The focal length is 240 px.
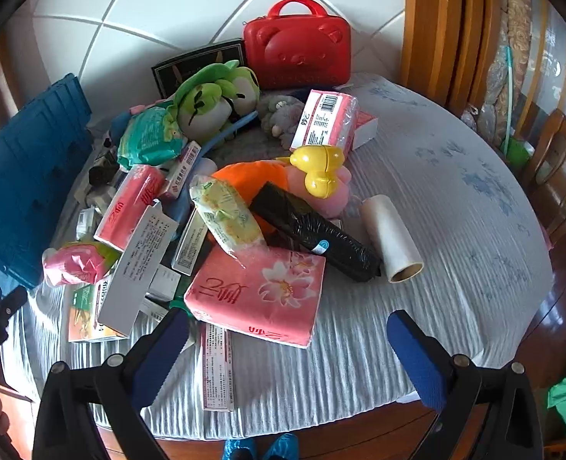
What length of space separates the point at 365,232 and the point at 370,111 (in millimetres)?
392

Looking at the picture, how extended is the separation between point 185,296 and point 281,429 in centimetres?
16.2

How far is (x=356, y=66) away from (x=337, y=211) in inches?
31.59

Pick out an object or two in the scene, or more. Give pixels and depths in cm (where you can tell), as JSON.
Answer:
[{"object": "black foil-wrapped roll", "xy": [313, 232], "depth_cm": 23.2}, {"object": "pink flowered tissue pack", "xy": [259, 294], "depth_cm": 20.0}, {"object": "clear film roll", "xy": [390, 238]}, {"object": "round counter", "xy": [459, 213], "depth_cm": 30.6}]

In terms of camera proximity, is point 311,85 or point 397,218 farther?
point 311,85

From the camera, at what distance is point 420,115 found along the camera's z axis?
1.663 ft

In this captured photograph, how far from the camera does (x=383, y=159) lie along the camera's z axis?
1.286 feet

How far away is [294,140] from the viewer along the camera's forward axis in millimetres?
367

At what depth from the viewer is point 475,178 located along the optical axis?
35.2 cm

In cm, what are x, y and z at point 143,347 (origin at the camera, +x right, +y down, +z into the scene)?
(-5.4, 4.4, 7.1)

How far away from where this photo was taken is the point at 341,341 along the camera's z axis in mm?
221

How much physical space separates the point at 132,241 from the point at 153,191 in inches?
3.96

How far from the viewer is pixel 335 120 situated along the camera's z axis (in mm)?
326

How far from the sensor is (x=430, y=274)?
25.3cm

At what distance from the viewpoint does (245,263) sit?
0.727 ft

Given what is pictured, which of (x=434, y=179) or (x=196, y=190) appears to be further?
(x=434, y=179)

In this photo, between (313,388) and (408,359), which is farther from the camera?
(313,388)

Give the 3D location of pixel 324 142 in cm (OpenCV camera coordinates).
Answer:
(6.3, -13.3, 33.8)
